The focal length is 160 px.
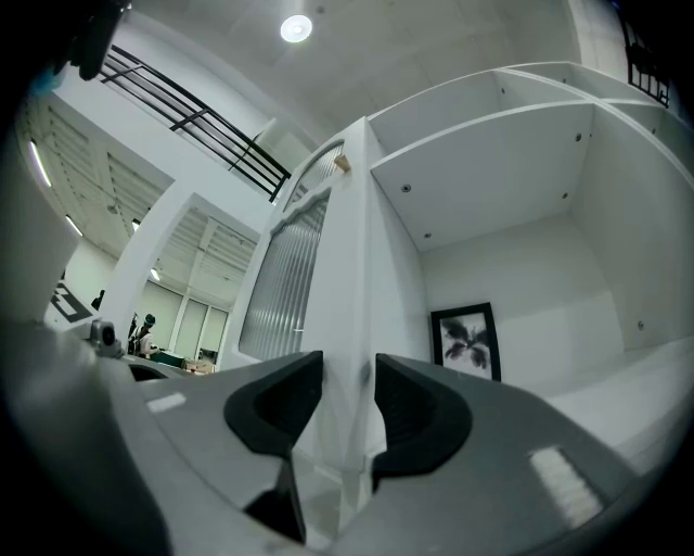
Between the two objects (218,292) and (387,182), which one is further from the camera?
(218,292)

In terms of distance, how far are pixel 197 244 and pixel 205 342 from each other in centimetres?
485.3

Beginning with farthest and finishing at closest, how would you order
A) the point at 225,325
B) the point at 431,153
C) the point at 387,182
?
the point at 225,325 > the point at 387,182 > the point at 431,153

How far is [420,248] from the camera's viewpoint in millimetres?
351

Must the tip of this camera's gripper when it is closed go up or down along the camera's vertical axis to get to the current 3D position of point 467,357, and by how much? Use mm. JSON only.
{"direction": "down", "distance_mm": 88}

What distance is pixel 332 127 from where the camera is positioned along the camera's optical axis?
3.160 meters

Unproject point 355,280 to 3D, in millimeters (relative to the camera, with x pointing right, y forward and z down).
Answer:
(5, 131, 5)

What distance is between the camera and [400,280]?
0.197 m

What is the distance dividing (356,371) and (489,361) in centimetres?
26.0

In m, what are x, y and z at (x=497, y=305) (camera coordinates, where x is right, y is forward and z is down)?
(0.262, 0.226, 0.056)

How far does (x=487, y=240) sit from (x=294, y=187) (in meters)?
0.487

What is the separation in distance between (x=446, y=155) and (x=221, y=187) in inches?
71.60

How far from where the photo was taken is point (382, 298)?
14.6cm

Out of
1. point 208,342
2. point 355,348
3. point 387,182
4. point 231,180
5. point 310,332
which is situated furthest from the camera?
point 208,342

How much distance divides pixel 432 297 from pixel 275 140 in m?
4.779

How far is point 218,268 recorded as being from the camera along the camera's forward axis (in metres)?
2.577

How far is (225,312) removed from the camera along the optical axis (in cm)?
526.4

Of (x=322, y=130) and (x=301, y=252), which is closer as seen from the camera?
(x=301, y=252)

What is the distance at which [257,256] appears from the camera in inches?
12.48

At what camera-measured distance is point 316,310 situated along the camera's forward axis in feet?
0.460

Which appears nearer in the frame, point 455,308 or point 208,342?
point 455,308

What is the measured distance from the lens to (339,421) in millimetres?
94

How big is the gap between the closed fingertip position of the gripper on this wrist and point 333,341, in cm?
1.6

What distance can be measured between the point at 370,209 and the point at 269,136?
4708mm

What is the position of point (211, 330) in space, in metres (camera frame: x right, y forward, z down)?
(-4.994, 4.743, 2.073)

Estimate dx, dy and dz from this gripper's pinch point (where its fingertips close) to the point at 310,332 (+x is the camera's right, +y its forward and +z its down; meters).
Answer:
(-0.026, 0.026, -0.003)

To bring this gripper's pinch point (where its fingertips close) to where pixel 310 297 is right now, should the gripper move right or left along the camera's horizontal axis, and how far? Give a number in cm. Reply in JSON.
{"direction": "left", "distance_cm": 2.9}
